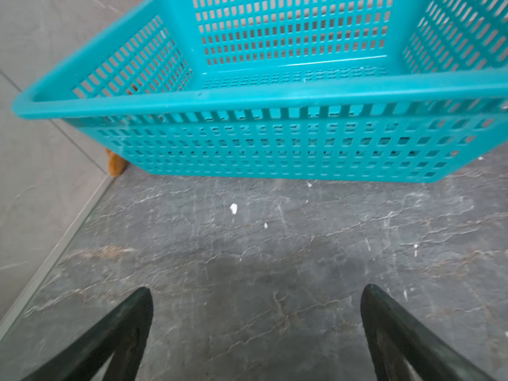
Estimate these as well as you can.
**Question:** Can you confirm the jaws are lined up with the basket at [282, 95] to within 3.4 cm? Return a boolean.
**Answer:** false

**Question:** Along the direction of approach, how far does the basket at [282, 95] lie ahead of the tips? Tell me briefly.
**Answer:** 3.7 cm ahead.

